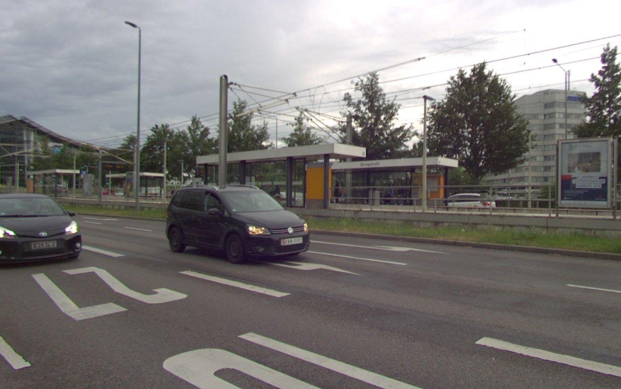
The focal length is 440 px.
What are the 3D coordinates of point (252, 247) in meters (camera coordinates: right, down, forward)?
(-1.24, 1.13, 9.72)

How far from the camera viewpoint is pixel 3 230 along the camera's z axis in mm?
9877

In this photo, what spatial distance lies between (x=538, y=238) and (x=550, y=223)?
3.16 ft

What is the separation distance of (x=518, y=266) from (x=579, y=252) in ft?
7.46

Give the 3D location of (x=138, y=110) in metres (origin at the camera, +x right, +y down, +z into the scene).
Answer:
(-10.44, -4.99, 27.76)

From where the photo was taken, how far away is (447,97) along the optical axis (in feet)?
131

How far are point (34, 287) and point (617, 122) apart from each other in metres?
36.8

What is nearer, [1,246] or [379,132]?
[1,246]

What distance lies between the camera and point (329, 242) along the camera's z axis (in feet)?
42.6

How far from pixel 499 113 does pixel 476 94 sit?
4.73m

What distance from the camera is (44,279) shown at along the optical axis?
8214mm

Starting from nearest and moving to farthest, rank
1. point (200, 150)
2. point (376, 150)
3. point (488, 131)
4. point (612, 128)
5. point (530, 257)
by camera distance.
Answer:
point (530, 257), point (612, 128), point (488, 131), point (376, 150), point (200, 150)

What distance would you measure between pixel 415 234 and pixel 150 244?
7.85m

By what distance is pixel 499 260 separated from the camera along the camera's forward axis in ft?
29.5

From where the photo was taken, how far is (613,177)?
11.1 meters

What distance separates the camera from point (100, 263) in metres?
9.98

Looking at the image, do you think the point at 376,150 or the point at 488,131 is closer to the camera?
the point at 488,131

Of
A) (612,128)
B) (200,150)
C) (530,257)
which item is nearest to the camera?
(530,257)

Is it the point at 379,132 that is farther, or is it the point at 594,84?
the point at 379,132

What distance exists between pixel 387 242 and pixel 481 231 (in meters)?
3.04

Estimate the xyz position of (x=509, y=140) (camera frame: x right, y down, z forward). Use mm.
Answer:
(17120, -4483, 36605)

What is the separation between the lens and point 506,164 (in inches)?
1473

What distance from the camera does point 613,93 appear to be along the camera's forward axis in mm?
29955
